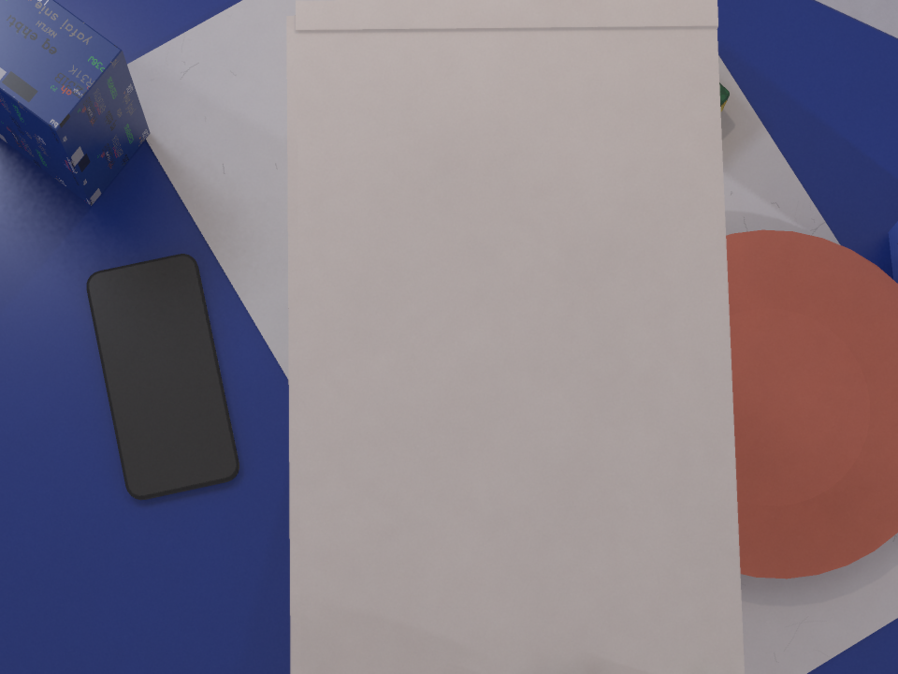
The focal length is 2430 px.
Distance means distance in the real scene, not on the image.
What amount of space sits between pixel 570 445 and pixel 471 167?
0.114 meters

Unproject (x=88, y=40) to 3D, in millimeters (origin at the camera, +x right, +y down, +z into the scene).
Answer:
(-205, -168, 1384)

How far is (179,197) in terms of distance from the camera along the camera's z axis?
1545 millimetres

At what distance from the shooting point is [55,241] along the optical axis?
1537mm

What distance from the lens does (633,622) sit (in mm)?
903

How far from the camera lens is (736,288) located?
1.530 metres

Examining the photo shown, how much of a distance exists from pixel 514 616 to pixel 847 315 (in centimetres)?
67.6

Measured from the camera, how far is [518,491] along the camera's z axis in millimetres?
911

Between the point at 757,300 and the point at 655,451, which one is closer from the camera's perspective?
the point at 655,451

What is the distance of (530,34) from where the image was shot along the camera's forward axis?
3.107 ft

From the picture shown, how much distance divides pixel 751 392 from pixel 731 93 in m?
0.196

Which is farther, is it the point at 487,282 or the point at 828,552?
the point at 828,552

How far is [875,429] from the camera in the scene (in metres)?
1.518

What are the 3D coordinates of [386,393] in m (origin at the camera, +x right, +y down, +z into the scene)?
(-0.023, 0.021, 0.918)

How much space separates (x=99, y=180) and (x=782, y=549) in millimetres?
481

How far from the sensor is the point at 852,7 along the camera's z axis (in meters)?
2.215
